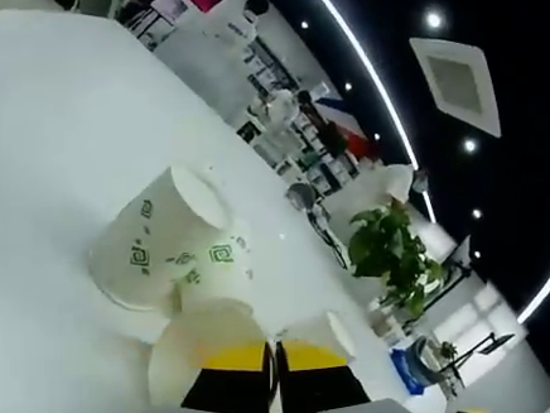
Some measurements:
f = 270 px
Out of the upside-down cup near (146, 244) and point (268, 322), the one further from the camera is point (268, 322).
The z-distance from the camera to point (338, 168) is 5422 mm.
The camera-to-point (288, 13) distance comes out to 4264 mm.
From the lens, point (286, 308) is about 347 mm away.
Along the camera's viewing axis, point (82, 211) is 163 mm out.
